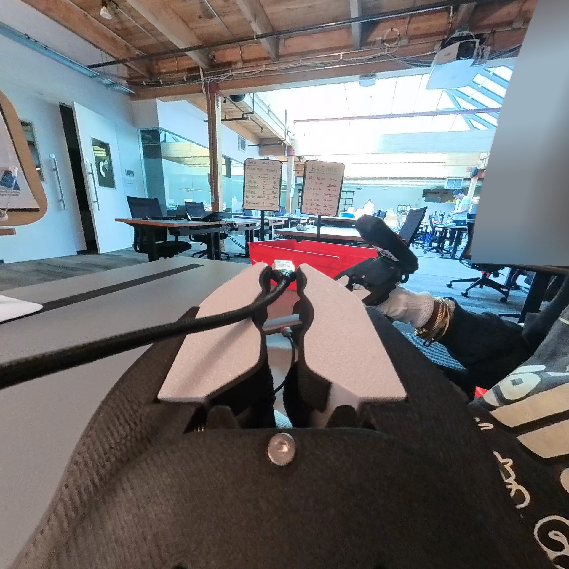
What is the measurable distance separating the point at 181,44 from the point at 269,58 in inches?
52.09

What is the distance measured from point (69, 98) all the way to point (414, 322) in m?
5.901

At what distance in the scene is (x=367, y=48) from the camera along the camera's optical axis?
338.8 cm

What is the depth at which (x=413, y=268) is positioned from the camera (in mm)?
358

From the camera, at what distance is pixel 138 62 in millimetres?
4245

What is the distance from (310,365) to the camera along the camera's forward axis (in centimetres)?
7.1

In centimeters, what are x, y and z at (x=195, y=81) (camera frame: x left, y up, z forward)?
(158.8, 361.6, 424.3)

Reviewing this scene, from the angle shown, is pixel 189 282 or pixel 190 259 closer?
pixel 189 282

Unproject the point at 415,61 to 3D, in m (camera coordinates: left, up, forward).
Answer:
(-1.790, 3.037, 3.251)

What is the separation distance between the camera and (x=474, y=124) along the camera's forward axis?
4886 millimetres

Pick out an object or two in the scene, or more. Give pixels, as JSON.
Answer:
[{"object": "red bin", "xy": [311, 252]}, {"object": "braided usb cable", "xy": [184, 326]}]

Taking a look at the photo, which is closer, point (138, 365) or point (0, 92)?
point (138, 365)

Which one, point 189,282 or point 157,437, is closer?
point 157,437

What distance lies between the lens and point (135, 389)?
65 mm

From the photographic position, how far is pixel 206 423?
0.063 m

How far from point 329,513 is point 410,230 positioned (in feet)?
7.752

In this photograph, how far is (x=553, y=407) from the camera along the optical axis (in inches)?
6.80

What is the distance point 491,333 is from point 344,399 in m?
0.396
